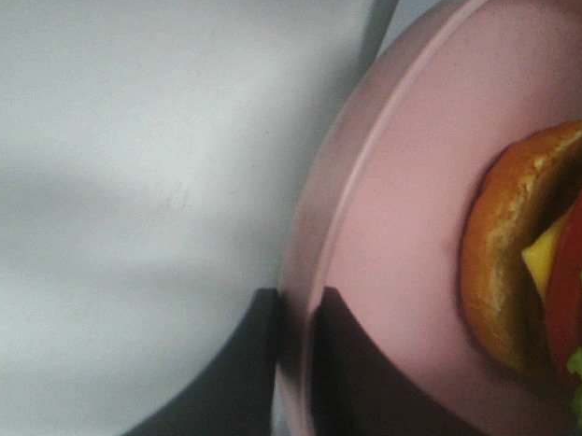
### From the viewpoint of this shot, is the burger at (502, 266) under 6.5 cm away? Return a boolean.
False

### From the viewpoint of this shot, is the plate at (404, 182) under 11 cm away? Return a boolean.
False

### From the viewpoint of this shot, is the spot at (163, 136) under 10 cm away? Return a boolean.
False

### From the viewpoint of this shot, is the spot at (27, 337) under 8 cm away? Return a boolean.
False

